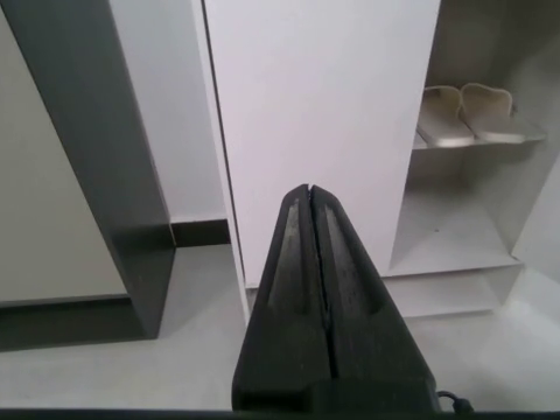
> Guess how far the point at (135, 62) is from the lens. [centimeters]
~76.2 cm
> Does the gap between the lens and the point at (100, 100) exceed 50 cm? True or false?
True
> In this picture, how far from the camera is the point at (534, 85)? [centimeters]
~66.2 cm
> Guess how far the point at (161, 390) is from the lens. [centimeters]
~74.1 cm
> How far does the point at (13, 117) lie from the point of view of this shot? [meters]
~0.495 m
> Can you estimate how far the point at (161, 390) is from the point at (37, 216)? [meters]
~0.394 m
